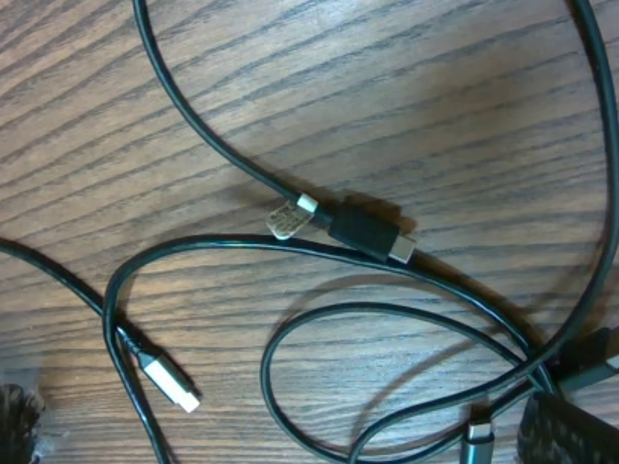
Estimate how far from the lens the point at [349, 176] is.
A) 16 cm
B) 28 cm

A

I'd like the distance from the camera to the point at [3, 131].
A) 18 cm
B) 11 cm

A

The point at [76, 445] — depth?
A) 39 cm
B) 24 cm

B

Tell me the distance from the viewpoint to the point at [445, 214].
A) 16 cm
B) 10 cm

A

What distance separates the point at [251, 31] from the camera?
A) 32 cm
B) 66 cm
C) 7 cm
D) 15 cm

D

